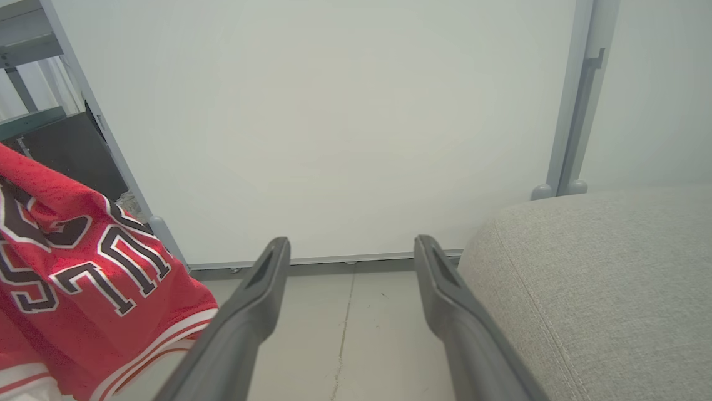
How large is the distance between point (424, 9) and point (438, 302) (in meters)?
0.597

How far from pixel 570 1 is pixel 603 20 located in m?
0.071

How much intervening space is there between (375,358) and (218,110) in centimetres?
61.1

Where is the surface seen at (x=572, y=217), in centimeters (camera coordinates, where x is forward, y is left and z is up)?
(36.3, -25.5, -2.0)

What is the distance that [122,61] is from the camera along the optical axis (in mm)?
609

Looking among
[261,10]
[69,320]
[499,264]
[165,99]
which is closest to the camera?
[69,320]

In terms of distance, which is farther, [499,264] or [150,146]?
[150,146]

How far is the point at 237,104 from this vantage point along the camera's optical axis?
639 millimetres

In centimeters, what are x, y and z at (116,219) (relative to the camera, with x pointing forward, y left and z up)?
(19.7, 15.9, -1.3)

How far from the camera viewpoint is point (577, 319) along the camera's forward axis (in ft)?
0.820

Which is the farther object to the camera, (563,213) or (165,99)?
(165,99)

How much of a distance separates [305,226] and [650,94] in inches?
30.03

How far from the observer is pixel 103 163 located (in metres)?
1.527

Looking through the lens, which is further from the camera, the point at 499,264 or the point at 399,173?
the point at 399,173

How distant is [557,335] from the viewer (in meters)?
0.249

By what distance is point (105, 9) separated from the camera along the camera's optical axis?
567mm

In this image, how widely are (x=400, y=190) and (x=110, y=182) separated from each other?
1609 millimetres

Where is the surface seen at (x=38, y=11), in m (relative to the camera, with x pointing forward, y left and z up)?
(0.645, 0.701, 0.419)

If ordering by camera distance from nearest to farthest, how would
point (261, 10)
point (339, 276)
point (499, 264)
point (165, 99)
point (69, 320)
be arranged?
point (69, 320) < point (499, 264) < point (261, 10) < point (165, 99) < point (339, 276)

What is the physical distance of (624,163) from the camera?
65.3cm

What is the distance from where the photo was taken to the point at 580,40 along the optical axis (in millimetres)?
558

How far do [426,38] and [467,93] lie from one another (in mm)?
128

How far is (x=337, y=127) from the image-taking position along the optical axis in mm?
651
